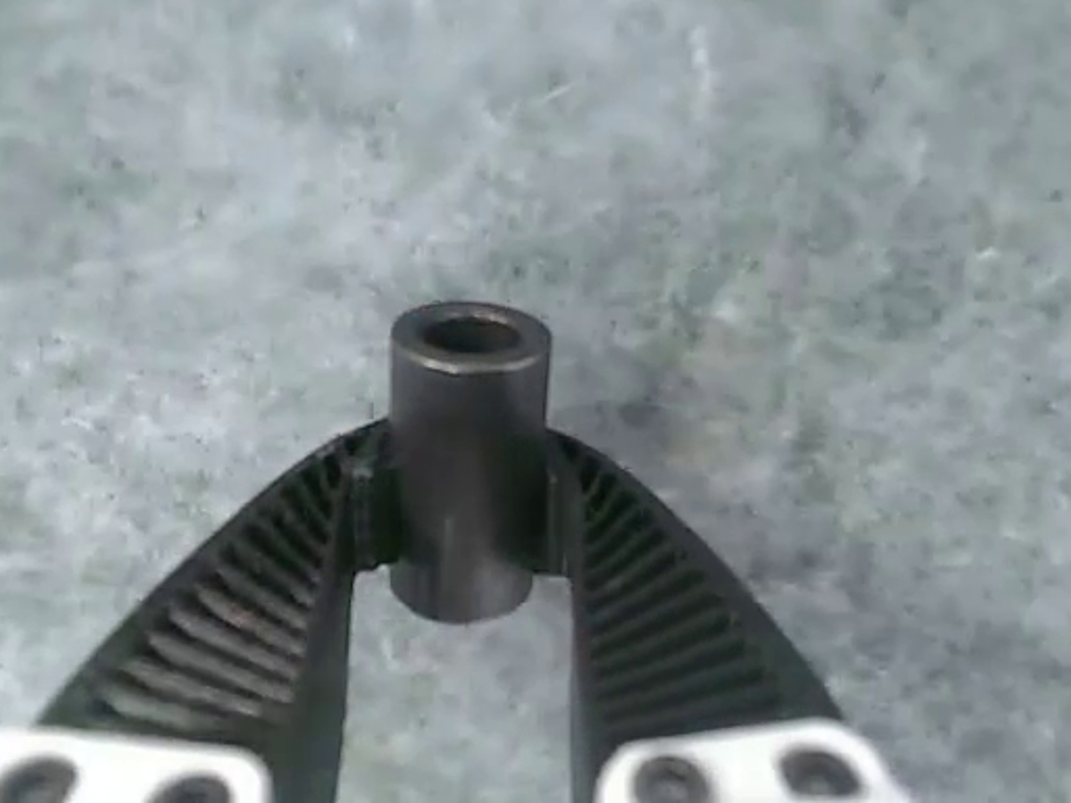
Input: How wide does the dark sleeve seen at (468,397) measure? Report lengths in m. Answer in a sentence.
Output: The breadth of the dark sleeve seen at (468,397) is about 0.019 m.
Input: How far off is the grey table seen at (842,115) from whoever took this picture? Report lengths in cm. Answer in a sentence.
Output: The grey table seen at (842,115) has a depth from the camera of 13.1 cm.
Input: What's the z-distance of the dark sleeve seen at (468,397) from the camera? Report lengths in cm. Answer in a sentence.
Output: The depth of the dark sleeve seen at (468,397) is 10.4 cm.
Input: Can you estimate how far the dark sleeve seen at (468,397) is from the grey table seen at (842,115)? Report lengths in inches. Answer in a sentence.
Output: Going straight from the grey table seen at (842,115) to the dark sleeve seen at (468,397) covers 2.7 in.
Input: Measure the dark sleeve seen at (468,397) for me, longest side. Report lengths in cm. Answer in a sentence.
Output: Taking its longest dimension, the dark sleeve seen at (468,397) measures about 3.9 cm.
